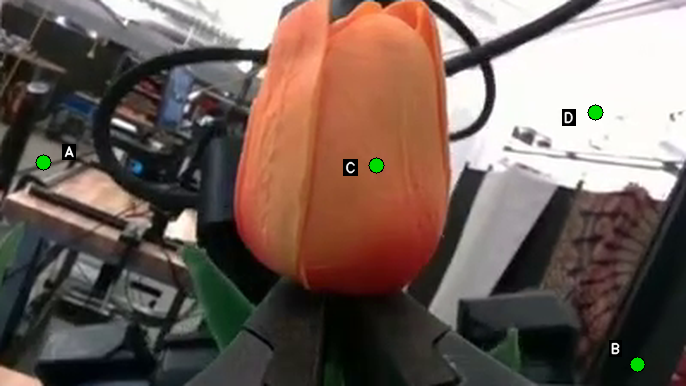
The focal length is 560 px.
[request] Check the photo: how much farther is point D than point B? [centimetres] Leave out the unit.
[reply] 377
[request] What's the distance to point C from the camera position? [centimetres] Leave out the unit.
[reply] 9
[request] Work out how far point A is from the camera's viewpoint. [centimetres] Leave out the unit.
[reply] 406
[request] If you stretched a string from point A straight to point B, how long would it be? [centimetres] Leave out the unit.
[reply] 433
